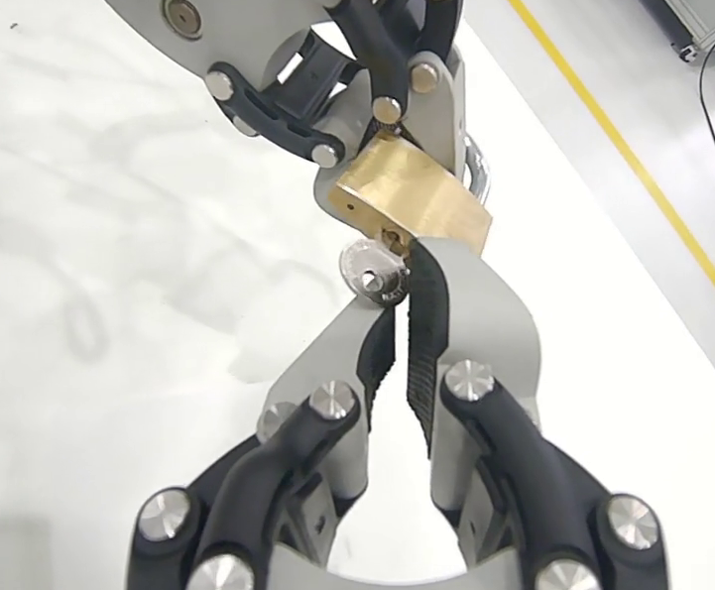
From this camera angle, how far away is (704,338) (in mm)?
1585

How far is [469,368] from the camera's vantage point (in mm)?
87

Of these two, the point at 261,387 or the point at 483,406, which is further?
the point at 261,387

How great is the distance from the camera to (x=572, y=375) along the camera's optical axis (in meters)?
0.312

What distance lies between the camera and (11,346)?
0.203m

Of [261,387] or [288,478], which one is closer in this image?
[288,478]

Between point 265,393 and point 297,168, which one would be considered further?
point 297,168

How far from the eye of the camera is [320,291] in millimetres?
265

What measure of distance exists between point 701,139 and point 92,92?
275.5cm

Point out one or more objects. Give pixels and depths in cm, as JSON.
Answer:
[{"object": "small silver key", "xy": [371, 272], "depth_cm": 11.3}]

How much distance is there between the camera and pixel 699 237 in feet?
6.009

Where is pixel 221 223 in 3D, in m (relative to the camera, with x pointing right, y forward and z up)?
(-0.072, 0.257, 0.039)

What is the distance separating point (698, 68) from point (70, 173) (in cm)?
334.6

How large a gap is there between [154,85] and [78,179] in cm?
7.6

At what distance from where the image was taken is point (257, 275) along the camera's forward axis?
25.5 cm

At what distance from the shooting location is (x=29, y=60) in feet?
0.814

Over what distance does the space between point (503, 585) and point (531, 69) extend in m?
2.081

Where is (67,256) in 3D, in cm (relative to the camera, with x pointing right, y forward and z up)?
(-13.6, 22.3, 1.8)
